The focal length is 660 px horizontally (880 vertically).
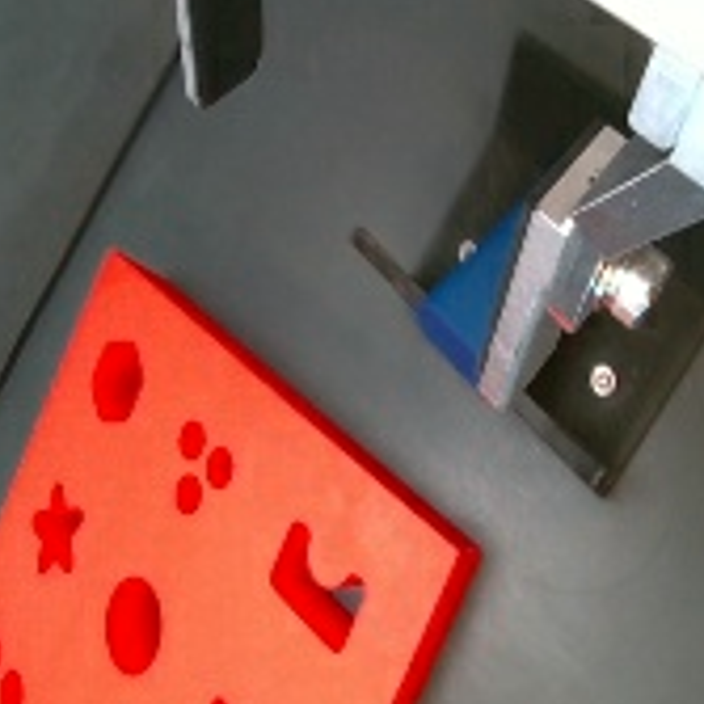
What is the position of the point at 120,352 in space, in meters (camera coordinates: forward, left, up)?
(0.361, 0.130, 0.000)

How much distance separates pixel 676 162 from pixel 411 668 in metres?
0.222

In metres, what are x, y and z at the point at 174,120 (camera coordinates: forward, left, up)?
(0.426, 0.117, 0.115)

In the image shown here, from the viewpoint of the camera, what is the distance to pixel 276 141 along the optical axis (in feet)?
1.288

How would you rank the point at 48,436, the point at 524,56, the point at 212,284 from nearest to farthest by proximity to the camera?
the point at 524,56
the point at 48,436
the point at 212,284

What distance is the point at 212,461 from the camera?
321 millimetres

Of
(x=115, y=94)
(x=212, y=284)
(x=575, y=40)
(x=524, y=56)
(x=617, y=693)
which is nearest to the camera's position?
(x=617, y=693)

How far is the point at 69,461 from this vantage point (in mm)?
354

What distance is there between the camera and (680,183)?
0.091 m

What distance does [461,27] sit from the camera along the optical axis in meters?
0.356

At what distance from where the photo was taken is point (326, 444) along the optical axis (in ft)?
0.973

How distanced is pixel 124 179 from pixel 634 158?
395 mm

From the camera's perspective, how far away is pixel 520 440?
31.4 cm

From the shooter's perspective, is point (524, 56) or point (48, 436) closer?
point (524, 56)

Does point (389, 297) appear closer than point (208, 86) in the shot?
No

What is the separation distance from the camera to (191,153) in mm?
416

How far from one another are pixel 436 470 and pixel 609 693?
10.2 centimetres

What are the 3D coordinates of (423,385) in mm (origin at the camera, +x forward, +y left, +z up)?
(336, -35, -13)

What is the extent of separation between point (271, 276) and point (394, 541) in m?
0.151

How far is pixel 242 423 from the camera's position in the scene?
315 mm

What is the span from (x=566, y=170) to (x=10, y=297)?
42.3cm

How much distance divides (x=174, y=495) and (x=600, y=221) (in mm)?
264

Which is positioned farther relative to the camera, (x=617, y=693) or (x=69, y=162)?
(x=69, y=162)
